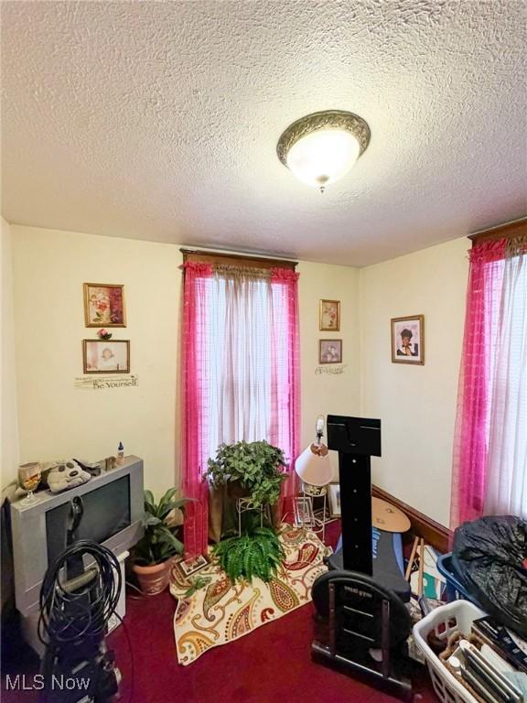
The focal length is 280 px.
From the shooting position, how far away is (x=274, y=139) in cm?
108

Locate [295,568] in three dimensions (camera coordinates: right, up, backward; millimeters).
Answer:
(235, -1617, -2098)

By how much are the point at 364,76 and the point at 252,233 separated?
4.24ft

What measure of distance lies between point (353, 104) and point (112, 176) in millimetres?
1067

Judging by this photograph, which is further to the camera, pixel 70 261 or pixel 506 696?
pixel 70 261

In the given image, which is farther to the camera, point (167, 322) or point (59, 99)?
point (167, 322)

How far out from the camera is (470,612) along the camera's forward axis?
146cm

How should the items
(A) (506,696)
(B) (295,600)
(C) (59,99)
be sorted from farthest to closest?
(B) (295,600) > (A) (506,696) > (C) (59,99)

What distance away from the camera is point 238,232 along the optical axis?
2.01 m

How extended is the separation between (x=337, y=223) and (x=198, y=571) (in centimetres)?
265

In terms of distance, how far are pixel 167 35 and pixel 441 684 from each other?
2.59 metres

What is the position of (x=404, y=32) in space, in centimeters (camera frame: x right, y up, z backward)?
(35, 79, -70)

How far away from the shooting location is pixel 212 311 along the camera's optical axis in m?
2.35

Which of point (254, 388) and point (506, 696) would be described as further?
point (254, 388)

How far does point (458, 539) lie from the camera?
168cm

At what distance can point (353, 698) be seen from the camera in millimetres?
1317

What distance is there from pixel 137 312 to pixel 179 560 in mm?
1927

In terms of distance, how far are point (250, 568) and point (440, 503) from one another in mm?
1598

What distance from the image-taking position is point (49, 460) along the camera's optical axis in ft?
6.32

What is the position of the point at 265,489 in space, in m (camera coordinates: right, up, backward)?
(0.02, -1.05, -2.14)

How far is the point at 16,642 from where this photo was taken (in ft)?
5.08

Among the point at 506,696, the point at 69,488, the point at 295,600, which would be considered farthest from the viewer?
the point at 295,600

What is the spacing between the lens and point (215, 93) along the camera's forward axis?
0.87 m
